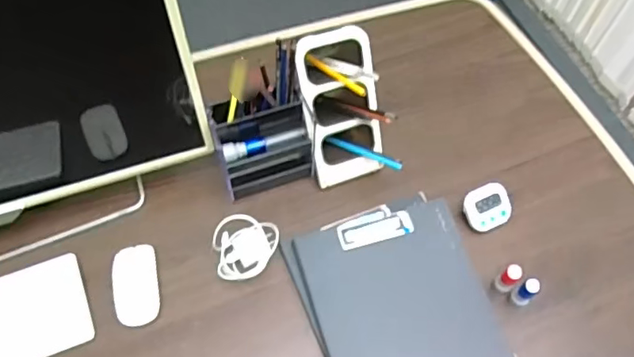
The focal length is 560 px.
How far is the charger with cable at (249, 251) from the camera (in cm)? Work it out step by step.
Opposite edges: (211, 241), (279, 241)
Actual span: about 9.3 cm
Span in the image = 279 - 211 = 68 px
Distance = focal length * actual span / span in the image = 560 * 9.3 / 68 = 76.6 cm
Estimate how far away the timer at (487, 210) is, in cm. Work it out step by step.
Opposite edges: (465, 217), (509, 198)
Actual span: about 7.2 cm
Span in the image = sqrt((509 - 465)^2 + (217 - 198)^2) = 48 px
Distance = focal length * actual span / span in the image = 560 * 7.2 / 48 = 84.0 cm
